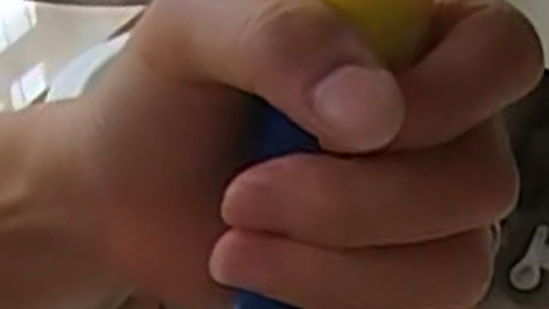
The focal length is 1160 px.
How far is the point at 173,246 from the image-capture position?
267mm

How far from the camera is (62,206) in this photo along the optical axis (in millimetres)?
282

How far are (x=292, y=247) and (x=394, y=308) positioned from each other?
24 mm

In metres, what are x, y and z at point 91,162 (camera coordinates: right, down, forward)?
(-0.042, 0.002, 0.267)

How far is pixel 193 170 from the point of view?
24.7 cm

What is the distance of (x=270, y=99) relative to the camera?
0.212m

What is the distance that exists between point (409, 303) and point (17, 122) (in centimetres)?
12.5

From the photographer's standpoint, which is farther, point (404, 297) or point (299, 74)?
point (404, 297)

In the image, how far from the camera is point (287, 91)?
0.207 m

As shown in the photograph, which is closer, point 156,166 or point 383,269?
point 383,269

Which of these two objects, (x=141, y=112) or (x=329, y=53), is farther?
(x=141, y=112)

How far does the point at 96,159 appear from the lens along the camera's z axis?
0.871 ft

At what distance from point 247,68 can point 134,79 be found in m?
0.037

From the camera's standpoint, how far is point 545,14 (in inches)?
47.99

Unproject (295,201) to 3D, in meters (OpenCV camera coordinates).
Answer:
(0.004, 0.009, 0.224)

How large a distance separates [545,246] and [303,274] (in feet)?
5.080

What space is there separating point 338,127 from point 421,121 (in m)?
0.022

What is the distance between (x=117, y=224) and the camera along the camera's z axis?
0.272 metres

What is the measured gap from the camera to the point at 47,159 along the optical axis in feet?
0.934

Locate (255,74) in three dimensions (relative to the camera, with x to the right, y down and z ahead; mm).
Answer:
(-4, -15, 213)

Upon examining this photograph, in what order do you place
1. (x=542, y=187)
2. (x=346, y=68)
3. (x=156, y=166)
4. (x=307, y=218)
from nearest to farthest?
(x=346, y=68) < (x=307, y=218) < (x=156, y=166) < (x=542, y=187)

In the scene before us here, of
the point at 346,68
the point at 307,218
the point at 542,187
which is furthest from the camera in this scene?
the point at 542,187

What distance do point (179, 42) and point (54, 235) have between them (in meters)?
0.084
